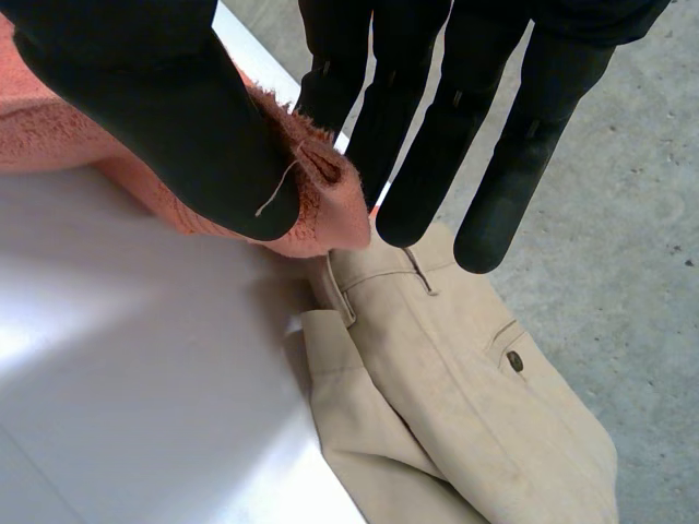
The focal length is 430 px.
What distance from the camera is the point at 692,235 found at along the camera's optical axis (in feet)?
1.683

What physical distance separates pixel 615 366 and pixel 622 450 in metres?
0.135

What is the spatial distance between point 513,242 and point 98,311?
53.7 cm

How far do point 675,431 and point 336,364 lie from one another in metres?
0.615

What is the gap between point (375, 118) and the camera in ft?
0.431

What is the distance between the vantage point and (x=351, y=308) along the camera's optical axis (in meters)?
0.228

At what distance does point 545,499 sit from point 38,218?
25.5 centimetres

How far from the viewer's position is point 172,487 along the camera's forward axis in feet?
0.488

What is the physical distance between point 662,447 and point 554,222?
1.161ft

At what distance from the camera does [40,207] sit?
6.82 inches

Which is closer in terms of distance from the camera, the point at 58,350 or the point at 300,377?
the point at 58,350

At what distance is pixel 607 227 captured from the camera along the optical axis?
0.543 metres

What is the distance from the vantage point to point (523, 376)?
0.303 meters

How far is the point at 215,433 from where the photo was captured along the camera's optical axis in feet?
0.560

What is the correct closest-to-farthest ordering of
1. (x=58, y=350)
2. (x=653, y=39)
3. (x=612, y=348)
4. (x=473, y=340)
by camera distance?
1. (x=58, y=350)
2. (x=473, y=340)
3. (x=653, y=39)
4. (x=612, y=348)

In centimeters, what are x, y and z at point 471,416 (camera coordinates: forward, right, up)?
(21.0, 6.1, -7.7)

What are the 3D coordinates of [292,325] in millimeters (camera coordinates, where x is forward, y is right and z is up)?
(241, -30, -38)

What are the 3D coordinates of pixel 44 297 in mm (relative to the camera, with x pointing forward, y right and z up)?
(155, -109, -14)

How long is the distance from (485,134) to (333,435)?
476 millimetres

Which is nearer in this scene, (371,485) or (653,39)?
(371,485)

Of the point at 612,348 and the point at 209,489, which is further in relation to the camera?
the point at 612,348

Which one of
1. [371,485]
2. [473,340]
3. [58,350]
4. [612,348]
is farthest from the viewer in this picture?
[612,348]

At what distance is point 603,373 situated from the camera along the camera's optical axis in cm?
59.5
